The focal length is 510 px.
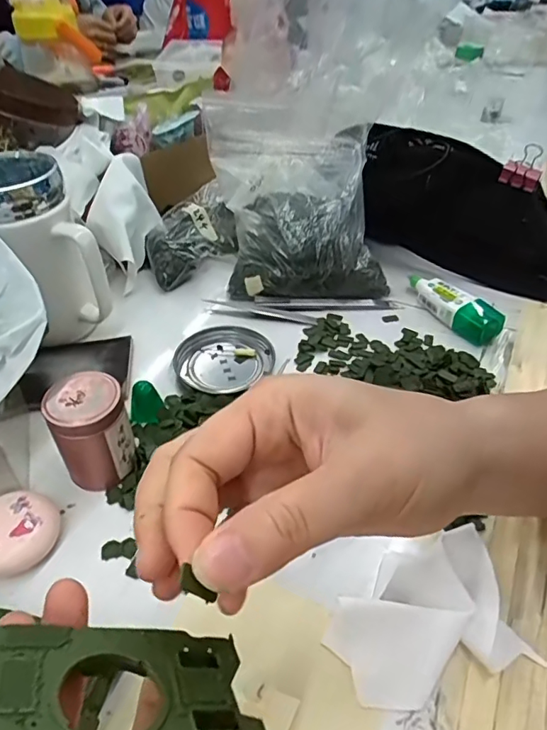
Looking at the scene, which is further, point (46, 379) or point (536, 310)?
point (536, 310)

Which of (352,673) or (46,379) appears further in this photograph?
(46,379)

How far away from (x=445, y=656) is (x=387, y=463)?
0.154 m

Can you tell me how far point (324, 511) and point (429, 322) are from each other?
13.50 inches

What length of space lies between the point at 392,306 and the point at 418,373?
4.02 inches

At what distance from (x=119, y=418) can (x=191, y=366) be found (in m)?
0.115

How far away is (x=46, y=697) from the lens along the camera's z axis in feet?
0.407

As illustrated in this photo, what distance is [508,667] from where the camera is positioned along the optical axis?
251 mm

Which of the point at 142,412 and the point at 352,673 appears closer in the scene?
the point at 352,673

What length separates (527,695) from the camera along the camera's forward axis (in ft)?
0.800

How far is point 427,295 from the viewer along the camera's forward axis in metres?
0.463

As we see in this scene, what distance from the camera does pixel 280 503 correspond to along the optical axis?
0.150 meters

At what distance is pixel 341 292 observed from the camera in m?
0.469

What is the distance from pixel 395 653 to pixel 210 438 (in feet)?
0.536

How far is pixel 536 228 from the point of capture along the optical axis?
0.479m

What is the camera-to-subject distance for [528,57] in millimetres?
1369

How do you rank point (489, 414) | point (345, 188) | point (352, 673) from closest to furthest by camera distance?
point (489, 414)
point (352, 673)
point (345, 188)

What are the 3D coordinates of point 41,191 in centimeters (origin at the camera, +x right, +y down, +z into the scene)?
(-16.6, -12.4, 36.7)

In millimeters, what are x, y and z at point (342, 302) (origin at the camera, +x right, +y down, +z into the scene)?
(63, -57, 469)

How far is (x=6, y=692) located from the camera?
0.122m

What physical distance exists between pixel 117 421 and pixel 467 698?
23.1 centimetres

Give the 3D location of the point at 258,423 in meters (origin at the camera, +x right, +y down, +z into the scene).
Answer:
(-0.005, 0.020, 0.177)

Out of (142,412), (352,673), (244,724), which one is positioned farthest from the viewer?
(142,412)
